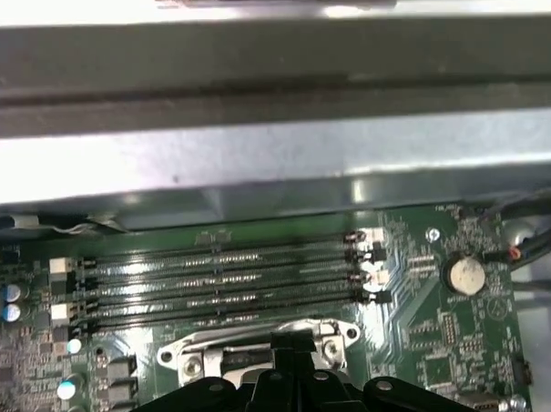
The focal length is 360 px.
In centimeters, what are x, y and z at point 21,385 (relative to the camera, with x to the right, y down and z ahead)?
(-12.2, 8.6, 16.7)

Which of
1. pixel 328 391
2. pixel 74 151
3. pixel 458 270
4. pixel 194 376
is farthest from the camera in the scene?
pixel 458 270

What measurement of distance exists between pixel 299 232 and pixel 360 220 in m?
0.034

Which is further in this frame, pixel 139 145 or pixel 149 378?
pixel 149 378

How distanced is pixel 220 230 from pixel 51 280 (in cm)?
8.1

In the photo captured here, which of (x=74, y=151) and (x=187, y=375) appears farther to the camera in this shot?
(x=187, y=375)

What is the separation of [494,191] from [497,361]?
95 millimetres

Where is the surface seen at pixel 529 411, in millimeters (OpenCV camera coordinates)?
(138, 112, 194)

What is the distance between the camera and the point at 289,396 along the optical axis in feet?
0.298

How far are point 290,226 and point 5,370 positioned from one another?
15.4cm

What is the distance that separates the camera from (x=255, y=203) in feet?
0.458

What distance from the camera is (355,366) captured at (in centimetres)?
18.7

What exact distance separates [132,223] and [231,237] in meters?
0.049

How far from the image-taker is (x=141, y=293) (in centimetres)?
17.7

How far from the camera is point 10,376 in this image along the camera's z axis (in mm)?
166

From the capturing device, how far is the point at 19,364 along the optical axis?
16.8cm

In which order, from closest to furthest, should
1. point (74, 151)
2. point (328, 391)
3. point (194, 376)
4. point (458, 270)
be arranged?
point (74, 151) → point (328, 391) → point (194, 376) → point (458, 270)

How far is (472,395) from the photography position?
0.190 metres

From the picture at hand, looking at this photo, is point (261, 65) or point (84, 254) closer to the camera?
point (261, 65)

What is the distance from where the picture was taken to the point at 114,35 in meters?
0.037

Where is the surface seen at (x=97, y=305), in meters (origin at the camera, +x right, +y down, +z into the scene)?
(-0.086, 0.048, 0.172)

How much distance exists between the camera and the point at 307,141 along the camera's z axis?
0.134 ft

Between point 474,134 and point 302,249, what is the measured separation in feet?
0.488
